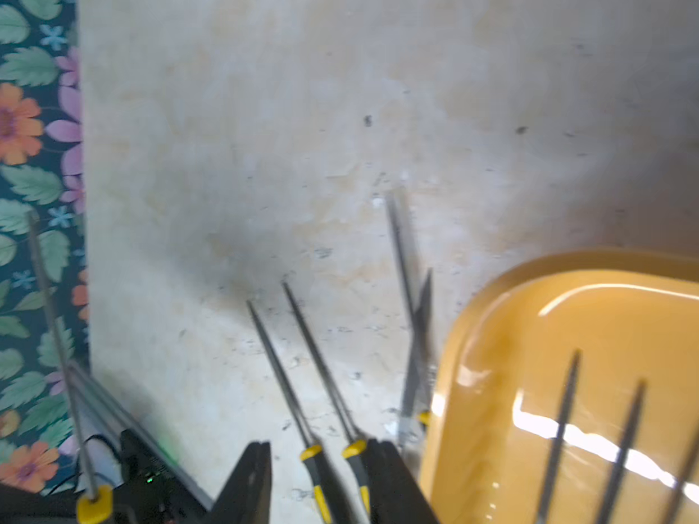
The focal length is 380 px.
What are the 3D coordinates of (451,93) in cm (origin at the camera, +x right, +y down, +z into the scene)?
(5.2, -8.2, 20.0)

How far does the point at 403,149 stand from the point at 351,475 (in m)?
0.204

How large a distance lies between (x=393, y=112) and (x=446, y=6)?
53 millimetres

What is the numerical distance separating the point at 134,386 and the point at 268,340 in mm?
270

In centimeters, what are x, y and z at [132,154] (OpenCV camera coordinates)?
(-24.7, -11.5, 40.1)

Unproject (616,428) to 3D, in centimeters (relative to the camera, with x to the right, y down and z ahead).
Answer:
(11.0, 6.5, 17.5)

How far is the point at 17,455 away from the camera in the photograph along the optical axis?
553mm

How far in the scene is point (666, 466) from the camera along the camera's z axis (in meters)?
0.168

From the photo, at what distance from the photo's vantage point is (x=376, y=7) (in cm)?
21.8

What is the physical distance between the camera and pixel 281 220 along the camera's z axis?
27.7 cm

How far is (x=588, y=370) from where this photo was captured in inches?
7.05

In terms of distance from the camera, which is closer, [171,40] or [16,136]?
[171,40]

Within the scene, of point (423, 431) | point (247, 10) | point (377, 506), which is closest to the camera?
point (377, 506)

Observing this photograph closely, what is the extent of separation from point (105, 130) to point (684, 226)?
53.4 centimetres

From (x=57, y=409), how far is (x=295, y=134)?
641 mm

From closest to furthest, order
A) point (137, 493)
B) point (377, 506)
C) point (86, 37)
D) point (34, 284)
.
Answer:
point (377, 506), point (137, 493), point (86, 37), point (34, 284)

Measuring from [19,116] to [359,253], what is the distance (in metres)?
0.556

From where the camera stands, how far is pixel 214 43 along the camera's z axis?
0.990ft

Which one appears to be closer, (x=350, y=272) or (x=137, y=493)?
(x=350, y=272)

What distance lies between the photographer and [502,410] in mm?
195

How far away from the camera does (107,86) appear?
16.71 inches

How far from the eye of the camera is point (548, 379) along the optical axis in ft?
0.617

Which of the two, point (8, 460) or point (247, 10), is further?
point (8, 460)
